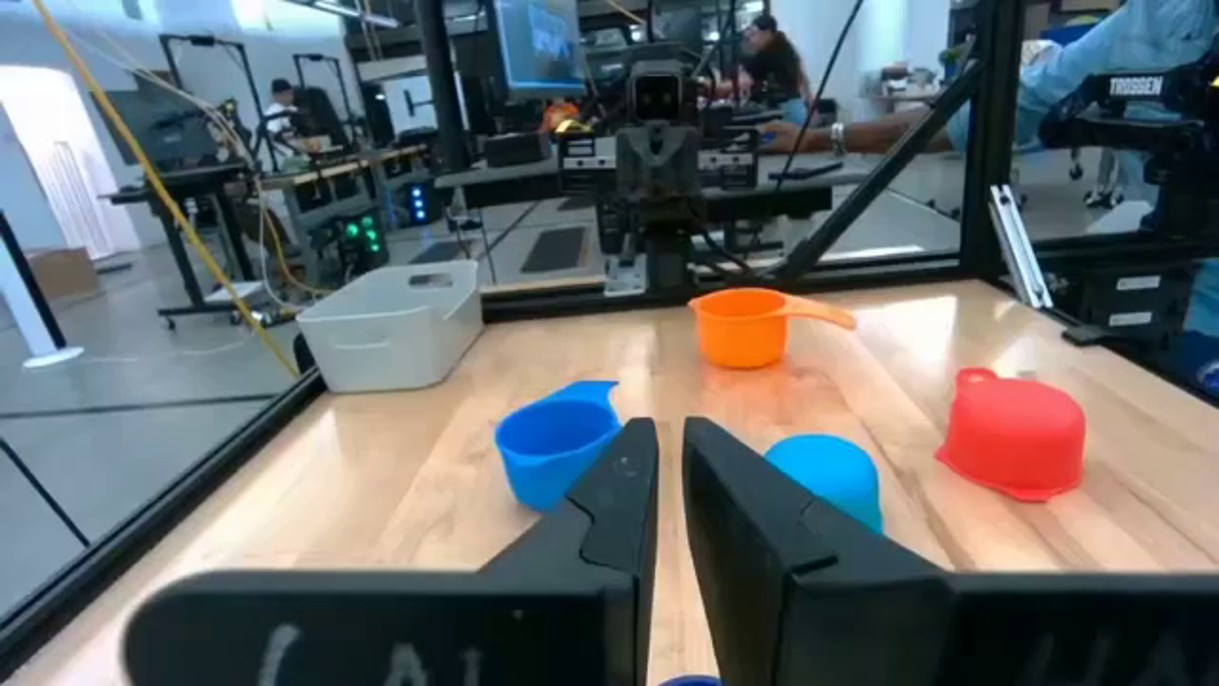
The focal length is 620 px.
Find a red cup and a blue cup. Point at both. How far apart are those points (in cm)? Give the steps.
Red cup: at (1014, 446), depth ~ 35.1 cm
Blue cup: at (553, 437), depth ~ 42.9 cm
Gap across the image ~ 27.1 cm
Depth gap = 42.9 - 35.1 = 7.8 cm
Distance = sqrt(gap across the image**2 + depth gap**2) = sqrt(27.1**2 + 7.8**2) = 28.2 cm
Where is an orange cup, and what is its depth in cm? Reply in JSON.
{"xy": [755, 305], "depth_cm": 58.7}
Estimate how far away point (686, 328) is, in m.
0.669
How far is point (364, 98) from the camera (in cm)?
467.8
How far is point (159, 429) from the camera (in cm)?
263.7
